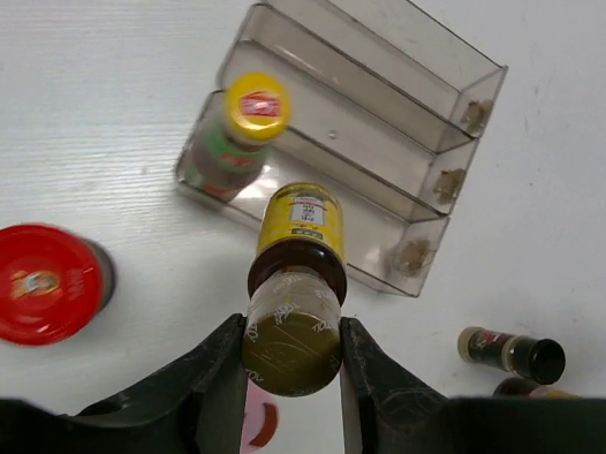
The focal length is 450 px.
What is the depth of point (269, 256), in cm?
16.2
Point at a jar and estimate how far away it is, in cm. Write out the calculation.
Location: (37, 281)
Opposite edges: (14, 342), (59, 228)
Size in the image = sqrt((59 - 14)**2 + (342 - 228)**2) = 123 px
Real size ~ 6.4 cm
Distance from the camera = focal length * real size / size in the image = 450 * 6.4 / 123 = 23.4 cm
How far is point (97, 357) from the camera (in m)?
0.37
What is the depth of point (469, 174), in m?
0.49
